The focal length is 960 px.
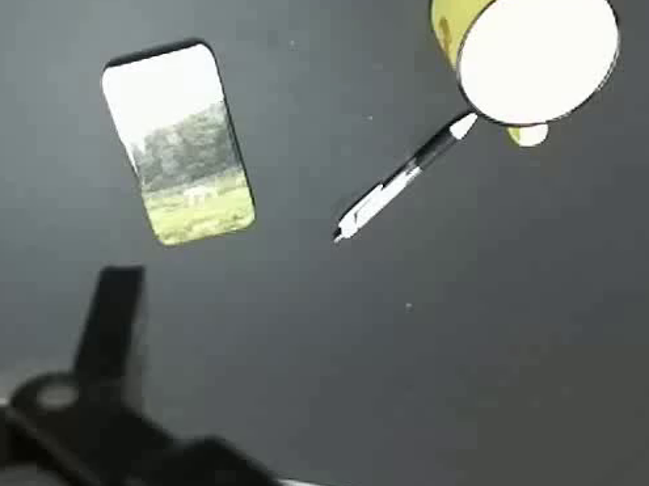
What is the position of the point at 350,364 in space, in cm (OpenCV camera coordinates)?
(2.0, 10.2, 81.9)

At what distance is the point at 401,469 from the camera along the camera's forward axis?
0.910 meters

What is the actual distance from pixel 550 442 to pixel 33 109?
563mm

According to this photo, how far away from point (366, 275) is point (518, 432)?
24.7 centimetres

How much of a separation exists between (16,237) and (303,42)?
25.6 centimetres

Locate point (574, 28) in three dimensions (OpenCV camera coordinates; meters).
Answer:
(0.142, -0.123, 0.560)

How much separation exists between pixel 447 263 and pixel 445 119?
0.432ft

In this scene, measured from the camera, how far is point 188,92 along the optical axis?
0.633 m

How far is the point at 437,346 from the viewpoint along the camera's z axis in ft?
2.697

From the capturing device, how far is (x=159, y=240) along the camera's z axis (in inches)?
28.01

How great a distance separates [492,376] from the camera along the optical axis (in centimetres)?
85.4

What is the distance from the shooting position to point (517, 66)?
22.43 inches

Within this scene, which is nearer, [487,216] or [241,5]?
[241,5]

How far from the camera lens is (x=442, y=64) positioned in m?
0.663

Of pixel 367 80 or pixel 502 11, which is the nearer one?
pixel 502 11

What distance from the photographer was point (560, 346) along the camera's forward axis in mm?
845

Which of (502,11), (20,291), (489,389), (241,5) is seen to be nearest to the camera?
(502,11)

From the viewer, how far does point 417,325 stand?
0.804 metres

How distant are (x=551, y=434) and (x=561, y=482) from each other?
7.2cm

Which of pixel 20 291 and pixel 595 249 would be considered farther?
pixel 595 249

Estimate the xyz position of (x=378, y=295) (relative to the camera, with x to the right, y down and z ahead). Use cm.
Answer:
(4.1, 4.1, 77.8)

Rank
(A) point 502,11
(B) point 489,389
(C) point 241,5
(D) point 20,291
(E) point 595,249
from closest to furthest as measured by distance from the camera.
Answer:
(A) point 502,11
(C) point 241,5
(D) point 20,291
(E) point 595,249
(B) point 489,389

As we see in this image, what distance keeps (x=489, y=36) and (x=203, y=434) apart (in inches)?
17.76
